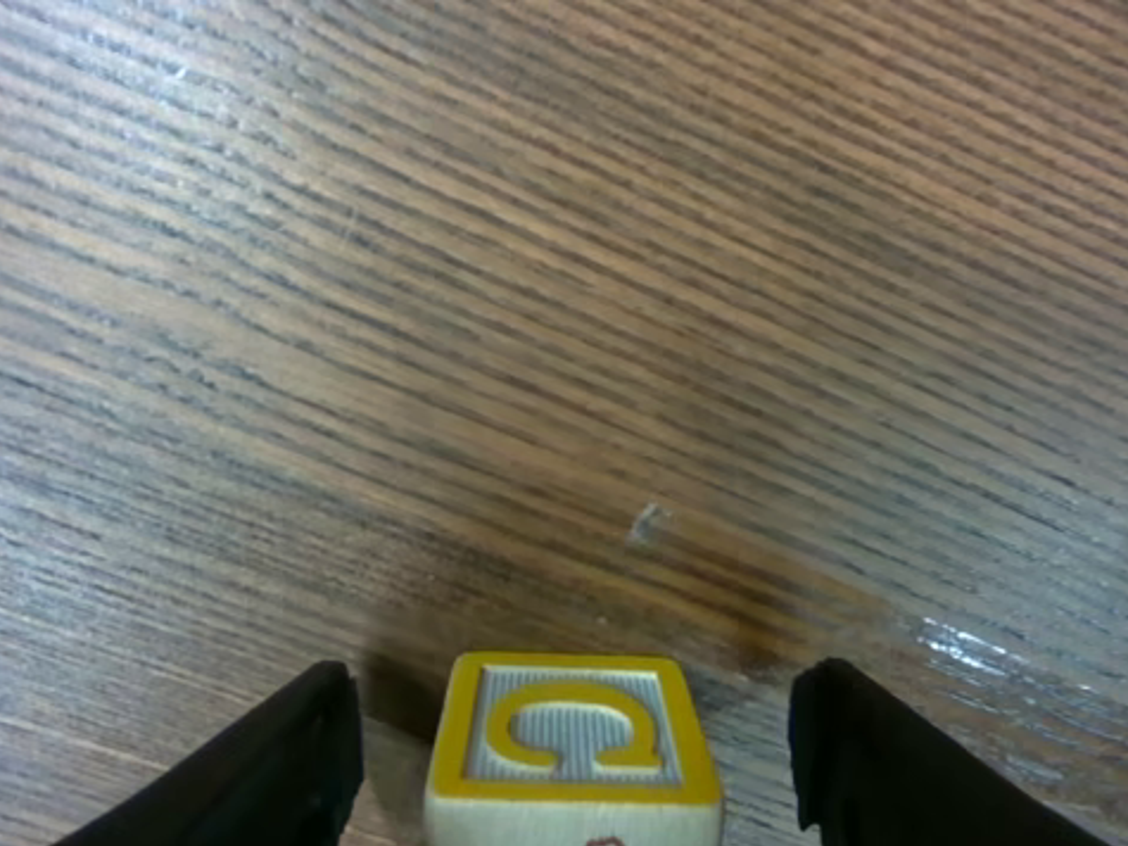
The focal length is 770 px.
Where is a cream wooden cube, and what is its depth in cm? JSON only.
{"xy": [573, 773], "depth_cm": 7.9}
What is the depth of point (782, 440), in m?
0.099
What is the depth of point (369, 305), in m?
0.093
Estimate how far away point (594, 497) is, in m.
0.099
